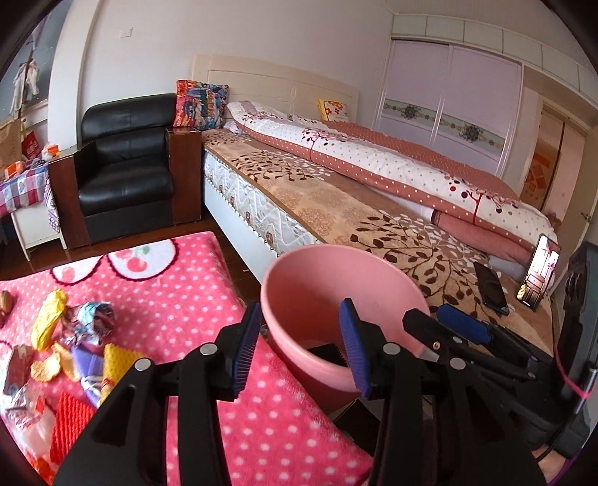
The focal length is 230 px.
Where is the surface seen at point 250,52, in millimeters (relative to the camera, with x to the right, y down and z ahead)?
(-401, -1579, 1352)

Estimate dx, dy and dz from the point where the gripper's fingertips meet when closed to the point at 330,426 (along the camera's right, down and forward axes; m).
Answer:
(0.027, 0.127, 0.028)

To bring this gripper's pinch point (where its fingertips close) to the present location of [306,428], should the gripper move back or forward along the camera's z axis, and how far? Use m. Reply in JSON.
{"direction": "forward", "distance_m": 0.025}

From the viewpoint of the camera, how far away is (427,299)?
1.107ft

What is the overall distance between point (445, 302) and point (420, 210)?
32.2 centimetres

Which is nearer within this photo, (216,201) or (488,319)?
(488,319)

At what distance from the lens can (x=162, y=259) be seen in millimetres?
302

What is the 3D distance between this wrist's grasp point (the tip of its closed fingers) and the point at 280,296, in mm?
179

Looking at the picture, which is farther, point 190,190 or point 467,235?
point 190,190

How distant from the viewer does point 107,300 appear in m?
0.221

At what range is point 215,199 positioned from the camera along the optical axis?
1110 millimetres

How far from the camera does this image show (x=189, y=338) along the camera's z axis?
22.0 cm

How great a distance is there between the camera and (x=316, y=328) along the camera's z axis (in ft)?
1.418

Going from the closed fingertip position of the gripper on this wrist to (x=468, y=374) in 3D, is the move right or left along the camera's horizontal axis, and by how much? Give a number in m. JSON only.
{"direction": "right", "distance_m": 0.060}

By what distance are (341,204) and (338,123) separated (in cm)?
163.5

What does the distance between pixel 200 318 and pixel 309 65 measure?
232.9 centimetres

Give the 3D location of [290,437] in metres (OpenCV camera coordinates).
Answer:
(-0.008, 0.166, 0.148)

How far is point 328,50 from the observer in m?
1.699

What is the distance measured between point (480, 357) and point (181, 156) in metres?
1.293

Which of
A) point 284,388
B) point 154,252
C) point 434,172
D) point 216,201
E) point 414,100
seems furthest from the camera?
point 414,100

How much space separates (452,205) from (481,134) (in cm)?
221.0

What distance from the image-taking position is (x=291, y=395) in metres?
0.182

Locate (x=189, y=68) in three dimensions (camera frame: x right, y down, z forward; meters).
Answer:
(-0.837, -1.348, 1.202)

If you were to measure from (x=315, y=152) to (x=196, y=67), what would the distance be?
131.2cm

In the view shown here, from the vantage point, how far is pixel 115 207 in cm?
89.3

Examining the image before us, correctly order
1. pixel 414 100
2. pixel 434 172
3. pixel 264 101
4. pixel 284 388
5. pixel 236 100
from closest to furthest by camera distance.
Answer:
pixel 284 388 → pixel 434 172 → pixel 236 100 → pixel 264 101 → pixel 414 100

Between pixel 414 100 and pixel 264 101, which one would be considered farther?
pixel 414 100
